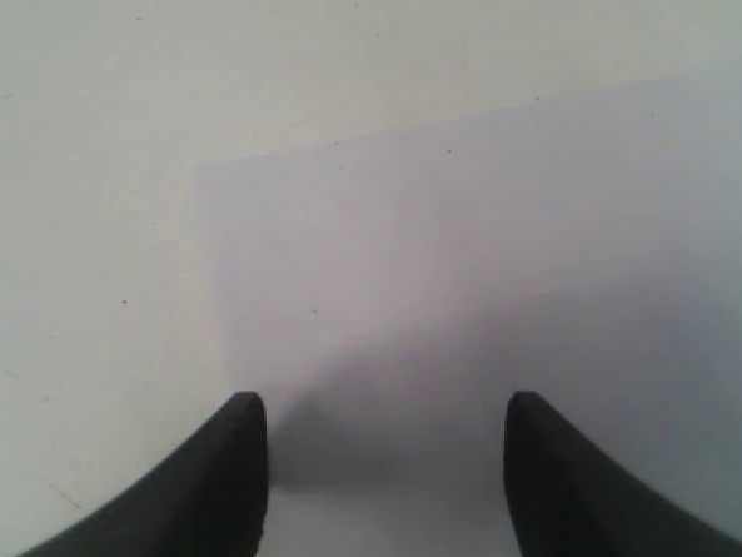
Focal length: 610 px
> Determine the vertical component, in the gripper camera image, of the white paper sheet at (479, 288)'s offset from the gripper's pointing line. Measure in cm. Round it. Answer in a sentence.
Move 2 cm up.
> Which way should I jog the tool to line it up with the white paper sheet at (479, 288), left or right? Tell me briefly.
Going by the photo, right.
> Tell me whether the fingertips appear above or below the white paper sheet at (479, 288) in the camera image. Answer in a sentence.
The fingertips appear below the white paper sheet at (479, 288) in the camera image.
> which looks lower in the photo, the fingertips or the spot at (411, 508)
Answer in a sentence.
The spot at (411, 508) is lower in the photo.
